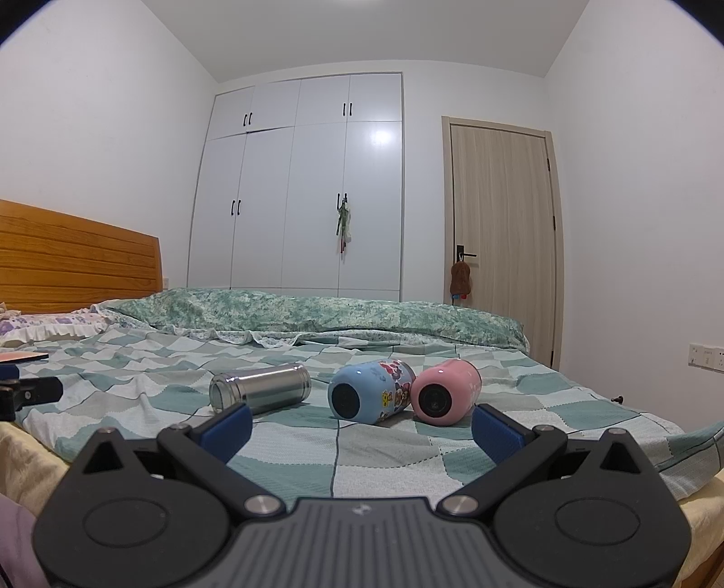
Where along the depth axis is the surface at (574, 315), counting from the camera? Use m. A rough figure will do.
2.1 meters.

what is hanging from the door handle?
a small brown thing is hanging from the door handle.

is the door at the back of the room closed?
yes, the door is shut.

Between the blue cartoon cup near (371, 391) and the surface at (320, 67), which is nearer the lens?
The blue cartoon cup near (371, 391).

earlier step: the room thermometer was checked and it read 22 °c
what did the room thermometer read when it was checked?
22 °c

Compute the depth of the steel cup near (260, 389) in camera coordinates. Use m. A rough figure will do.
0.4 meters.

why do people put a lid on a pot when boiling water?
the lid keeps heat in so the water boils faster.

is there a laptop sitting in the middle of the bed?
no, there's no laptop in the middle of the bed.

